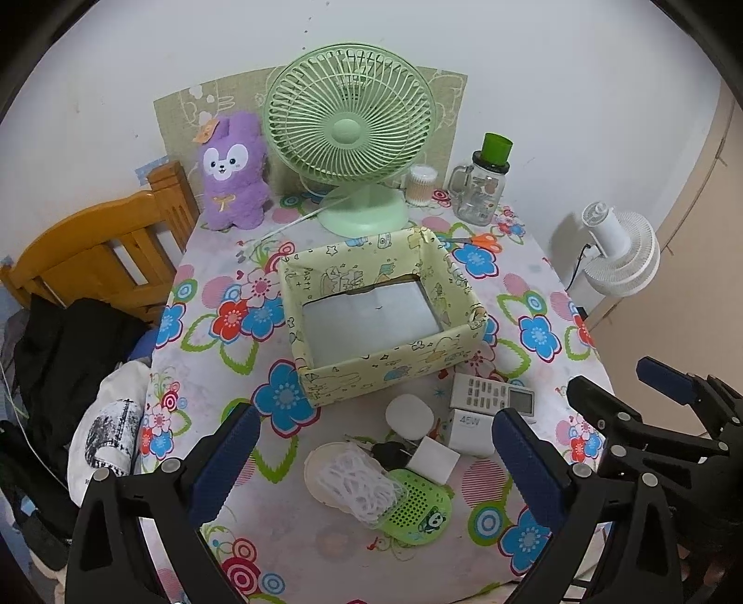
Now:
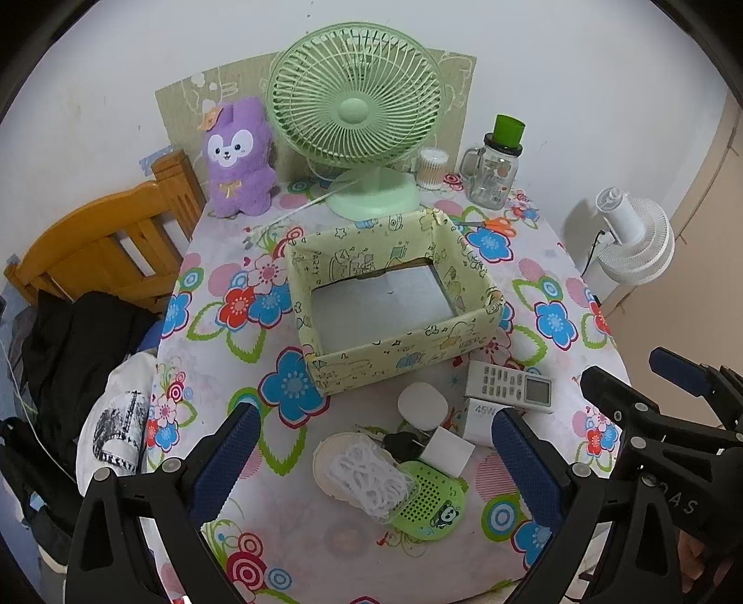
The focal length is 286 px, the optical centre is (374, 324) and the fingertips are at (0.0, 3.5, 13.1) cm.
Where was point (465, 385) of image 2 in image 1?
[450, 397]
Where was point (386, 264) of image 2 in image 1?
[375, 280]
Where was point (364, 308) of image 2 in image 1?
[353, 323]
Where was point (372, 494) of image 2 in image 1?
[362, 500]
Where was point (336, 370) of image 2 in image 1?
[327, 382]
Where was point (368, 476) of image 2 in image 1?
[358, 483]
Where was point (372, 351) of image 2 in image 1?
[361, 364]
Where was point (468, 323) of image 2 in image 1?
[452, 338]
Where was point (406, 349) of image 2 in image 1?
[393, 363]
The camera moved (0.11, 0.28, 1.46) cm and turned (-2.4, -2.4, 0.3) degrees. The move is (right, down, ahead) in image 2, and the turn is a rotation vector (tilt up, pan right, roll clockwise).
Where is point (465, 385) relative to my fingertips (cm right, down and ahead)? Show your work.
Match in image 1: (450, 397)
Lens distortion: small
Without the rotation = (450, 397) rotated by (2.4, 2.4, -0.3) degrees = (463, 385)
Disparity in x = 463 - 465 = -2 px, too small to triangulate
Depth ≈ 30.6 cm
Right of the camera ≈ 10.3 cm
Down from the camera ≈ 6.9 cm
Offset = (right, down, depth) - fingertips = (10.3, 6.9, 30.6) - (0.0, 3.5, 13.1) = (10.3, 3.4, 17.5) cm
Is that point where the fingertips would close? no
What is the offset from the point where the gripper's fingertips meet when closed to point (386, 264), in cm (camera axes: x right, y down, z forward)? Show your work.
Match in image 1: (375, 280)
Lens distortion: small
Without the rotation = (375, 280) rotated by (2.4, 2.4, -0.3) degrees = (387, 268)
Disparity in y = 268 - 264 = 4 px, too small to triangulate
Depth ≈ 37.4 cm
Right of the camera ≈ 1.6 cm
Down from the camera ≈ -8.0 cm
Offset = (right, down, depth) - fingertips = (1.6, -8.0, 37.4) - (0.0, 3.5, 13.1) = (1.6, -11.5, 24.3) cm
Is that point where the fingertips would close? no
